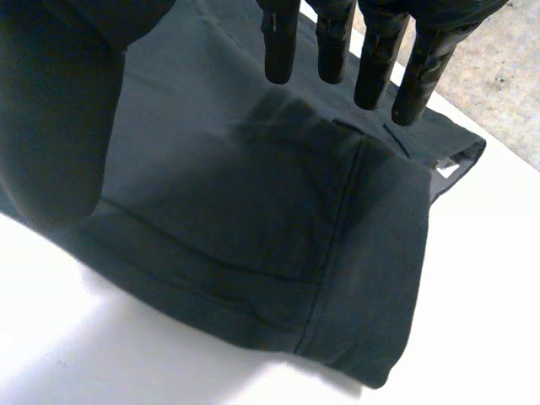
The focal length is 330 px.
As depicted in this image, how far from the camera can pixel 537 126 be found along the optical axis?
22.19 inches

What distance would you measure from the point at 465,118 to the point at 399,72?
0.150 m

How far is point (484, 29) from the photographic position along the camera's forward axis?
57.5 cm

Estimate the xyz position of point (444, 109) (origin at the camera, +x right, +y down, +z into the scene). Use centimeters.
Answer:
(32.3, -16.5, 60.2)

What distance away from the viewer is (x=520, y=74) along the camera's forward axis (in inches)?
22.07

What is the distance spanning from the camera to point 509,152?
0.580 m

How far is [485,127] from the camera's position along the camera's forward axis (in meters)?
0.613

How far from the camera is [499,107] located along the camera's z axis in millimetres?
592

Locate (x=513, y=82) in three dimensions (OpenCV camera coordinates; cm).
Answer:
(42.6, -20.3, 56.9)

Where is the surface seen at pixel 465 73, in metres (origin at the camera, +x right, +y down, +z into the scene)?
(0.368, -0.234, 0.611)

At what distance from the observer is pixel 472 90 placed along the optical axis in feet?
2.002

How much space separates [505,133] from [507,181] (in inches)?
6.22

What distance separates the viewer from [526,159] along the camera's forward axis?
586 mm

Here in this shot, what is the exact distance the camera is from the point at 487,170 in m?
0.489
